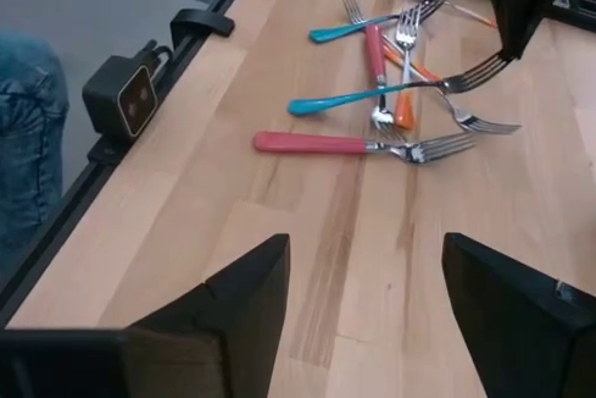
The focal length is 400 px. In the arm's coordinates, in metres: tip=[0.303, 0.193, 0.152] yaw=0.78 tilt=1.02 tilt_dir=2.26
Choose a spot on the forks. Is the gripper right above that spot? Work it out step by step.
Forks: at (404, 111)
Going straight down, the gripper lands at: (305, 373)
Error right in the image ≈ 0.088 m
Error up in the image ≈ 0.241 m
Image right, in the arm's axes = (cos(yaw), sin(yaw)) = (cos(0.78), sin(0.78)) = (0.711, 0.703)
Image up, in the arm's axes = (-sin(yaw), cos(yaw)) = (-0.703, 0.711)
Move = error right × image right + error up × image up = 0.088 × (0.711, 0.703) + 0.241 × (-0.703, 0.711) = (-0.107, 0.233) m
Goal = tip + move = (0.303, 0.193) + (-0.107, 0.233) = (0.196, 0.426) m
Length of the move = √((-0.107)² + 0.233²) = 0.256 m
Lined up (within 0.02 m)? 0.256 ≥ 0.02, so no
